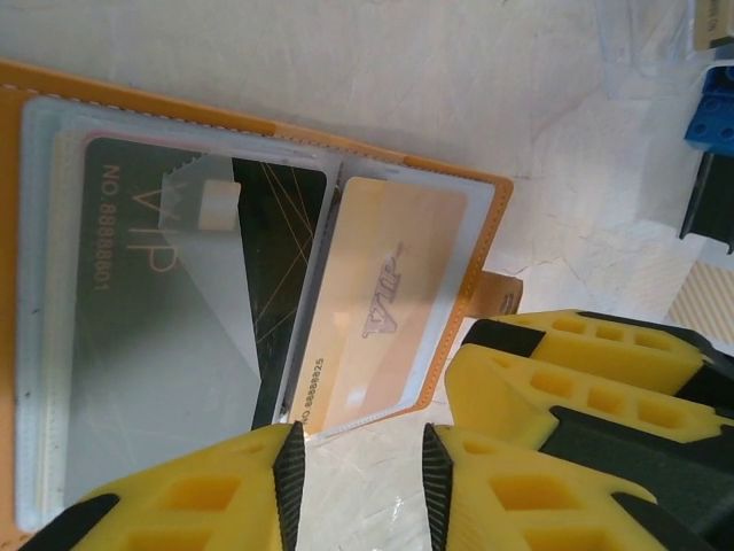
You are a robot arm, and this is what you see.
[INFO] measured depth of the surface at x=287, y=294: 0.119 m
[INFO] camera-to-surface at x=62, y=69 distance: 0.078 m
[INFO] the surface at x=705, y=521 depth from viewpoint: 0.087 m
